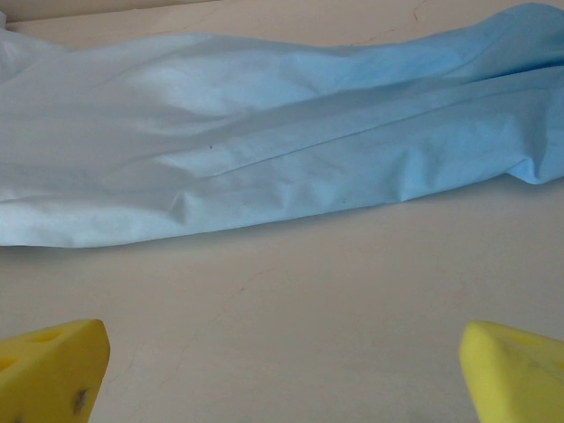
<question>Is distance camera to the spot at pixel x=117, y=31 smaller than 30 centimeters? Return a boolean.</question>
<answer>false</answer>
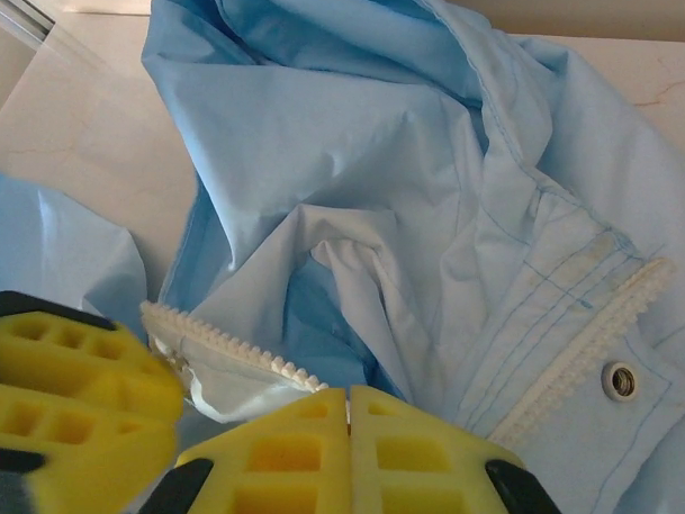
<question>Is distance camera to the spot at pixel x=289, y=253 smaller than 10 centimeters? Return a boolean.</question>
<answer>false</answer>
